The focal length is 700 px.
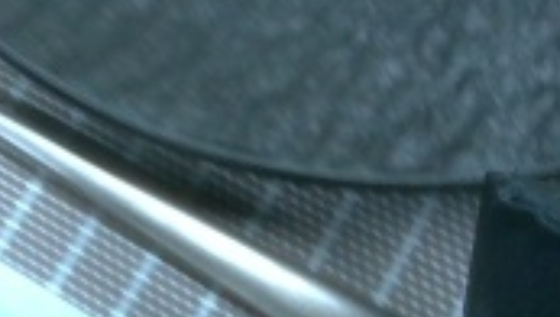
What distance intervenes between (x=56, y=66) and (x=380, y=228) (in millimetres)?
64

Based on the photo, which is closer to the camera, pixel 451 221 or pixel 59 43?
pixel 59 43

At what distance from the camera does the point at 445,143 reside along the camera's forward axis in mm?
115

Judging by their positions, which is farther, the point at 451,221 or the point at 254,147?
the point at 451,221

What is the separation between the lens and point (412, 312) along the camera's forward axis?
0.130 metres

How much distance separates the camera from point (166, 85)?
11.1 cm

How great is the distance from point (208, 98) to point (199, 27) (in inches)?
0.54

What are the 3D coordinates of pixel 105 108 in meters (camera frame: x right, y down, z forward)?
(-0.027, -0.008, 0.105)

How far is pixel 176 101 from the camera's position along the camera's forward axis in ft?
0.361

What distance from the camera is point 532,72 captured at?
12.1 centimetres

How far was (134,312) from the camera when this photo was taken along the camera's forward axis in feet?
0.406

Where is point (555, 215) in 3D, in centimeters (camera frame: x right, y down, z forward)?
(3.0, 0.6, 8.6)

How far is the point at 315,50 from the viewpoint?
0.391 ft

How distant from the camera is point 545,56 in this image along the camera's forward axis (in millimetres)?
122

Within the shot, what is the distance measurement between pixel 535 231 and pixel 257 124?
43 millimetres

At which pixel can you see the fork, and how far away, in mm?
[1, 118], 125 mm

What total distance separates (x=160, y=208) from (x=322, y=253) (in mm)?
30
